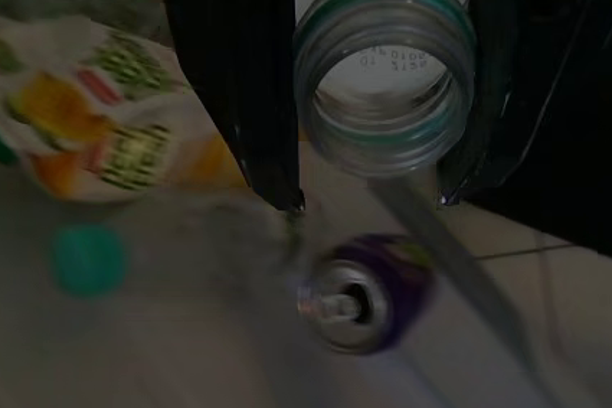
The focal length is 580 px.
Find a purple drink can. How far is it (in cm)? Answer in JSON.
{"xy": [365, 293], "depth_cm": 31.6}
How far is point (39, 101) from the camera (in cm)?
26.2
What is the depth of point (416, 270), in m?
0.336
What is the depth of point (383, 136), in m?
0.096
